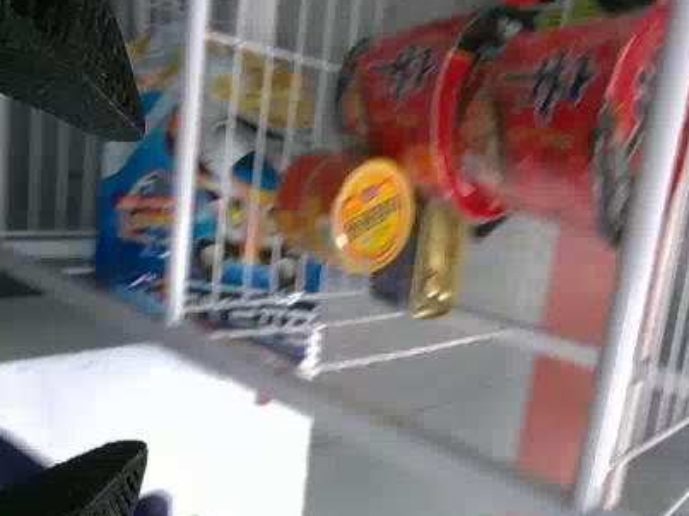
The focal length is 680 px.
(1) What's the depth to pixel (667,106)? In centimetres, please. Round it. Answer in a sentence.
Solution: Relative to the camera, pixel (667,106) sits at a depth of 22 cm.
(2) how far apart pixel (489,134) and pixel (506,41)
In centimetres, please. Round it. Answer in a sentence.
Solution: Pixel (489,134) and pixel (506,41) are 7 cm apart.
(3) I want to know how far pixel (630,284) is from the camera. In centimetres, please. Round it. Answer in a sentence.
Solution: From where the picture was taken, pixel (630,284) is about 24 cm away.
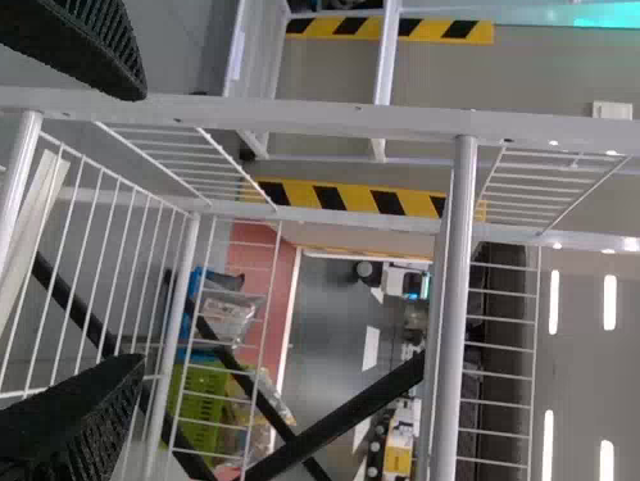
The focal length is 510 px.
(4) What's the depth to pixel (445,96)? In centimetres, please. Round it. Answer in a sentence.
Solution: Relative to the camera, pixel (445,96) sits at a depth of 162 cm.
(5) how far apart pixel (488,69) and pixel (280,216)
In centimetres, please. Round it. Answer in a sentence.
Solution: Pixel (488,69) and pixel (280,216) are 132 cm apart.
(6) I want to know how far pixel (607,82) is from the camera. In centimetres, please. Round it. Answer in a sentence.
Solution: From where the picture was taken, pixel (607,82) is about 152 cm away.
